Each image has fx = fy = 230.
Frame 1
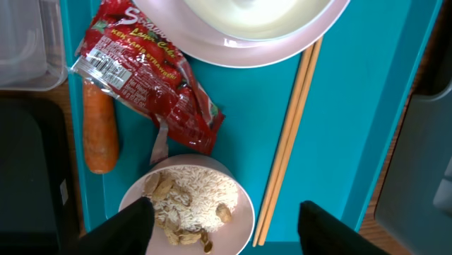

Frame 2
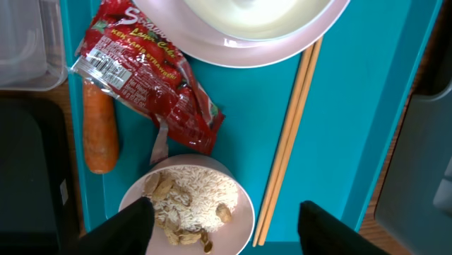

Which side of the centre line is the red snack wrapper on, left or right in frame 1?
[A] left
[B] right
A

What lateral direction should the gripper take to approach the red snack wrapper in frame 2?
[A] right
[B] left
B

